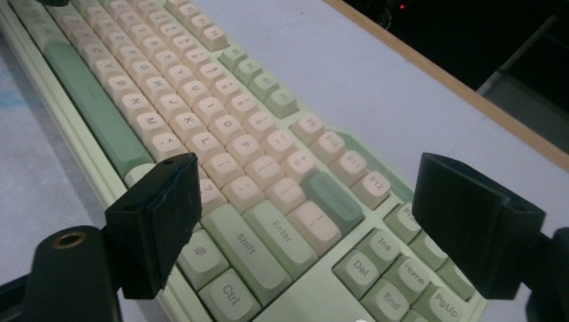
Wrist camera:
Question: What distance separates the spot at pixel 446,193 from the camera? In cm, please. Leave out the unit.
Answer: 8.5

Question: From this vantage point, how far off is the spot at pixel 357,278? In cm, please. Leave out the unit.
Answer: 13.9

Question: depth from camera for the spot at pixel 126,18
In cm, please. Leave out the unit.
Answer: 22.5

Question: Given 16 centimetres, is the spot at pixel 415,112 nearer the camera than that? (Y/N)
Answer: N

Question: Determine whether the spot at pixel 293,112 is positioned farther from the camera than the spot at pixel 243,216. (Y/N)
Answer: Y

Question: The spot at pixel 444,163 — depth? In cm, please. Leave out the unit.
Answer: 8.7

